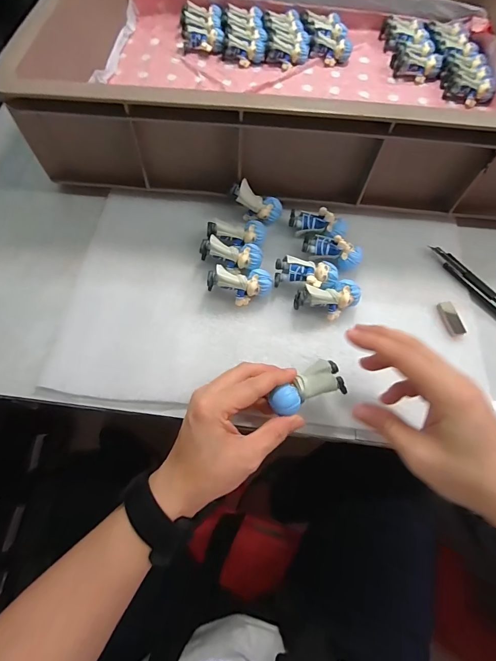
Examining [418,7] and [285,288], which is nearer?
[285,288]

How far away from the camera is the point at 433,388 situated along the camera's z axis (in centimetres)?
22.8

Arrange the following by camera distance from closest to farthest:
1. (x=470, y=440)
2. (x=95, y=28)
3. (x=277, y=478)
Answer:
1. (x=470, y=440)
2. (x=95, y=28)
3. (x=277, y=478)

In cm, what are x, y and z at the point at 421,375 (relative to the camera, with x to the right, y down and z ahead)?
(11.2, 2.7, 23.2)

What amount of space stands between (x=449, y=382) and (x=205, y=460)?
17.0 centimetres

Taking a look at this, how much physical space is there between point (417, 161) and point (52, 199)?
40.6cm

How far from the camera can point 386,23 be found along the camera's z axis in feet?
1.621

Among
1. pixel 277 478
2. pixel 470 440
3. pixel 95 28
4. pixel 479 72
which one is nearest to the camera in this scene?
pixel 470 440

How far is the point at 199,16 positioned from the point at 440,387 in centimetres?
60.6

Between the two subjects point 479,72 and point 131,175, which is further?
point 479,72

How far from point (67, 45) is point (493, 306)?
544 mm

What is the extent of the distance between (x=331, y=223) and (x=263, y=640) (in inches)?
16.67

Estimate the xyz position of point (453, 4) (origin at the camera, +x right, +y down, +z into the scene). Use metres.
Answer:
(0.300, -0.478, 0.468)

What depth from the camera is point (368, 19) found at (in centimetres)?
50.7

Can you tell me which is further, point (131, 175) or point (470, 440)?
point (131, 175)

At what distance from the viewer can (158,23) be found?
0.504 meters

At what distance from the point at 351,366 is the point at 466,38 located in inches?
21.17

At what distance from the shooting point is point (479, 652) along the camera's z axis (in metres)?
0.989

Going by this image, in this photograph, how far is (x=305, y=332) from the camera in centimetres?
34.3

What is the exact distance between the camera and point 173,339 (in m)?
0.334

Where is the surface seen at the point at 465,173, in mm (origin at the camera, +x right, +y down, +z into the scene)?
(217, -159, 339)

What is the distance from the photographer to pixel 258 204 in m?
0.360

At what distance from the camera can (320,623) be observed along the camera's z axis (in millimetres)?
588
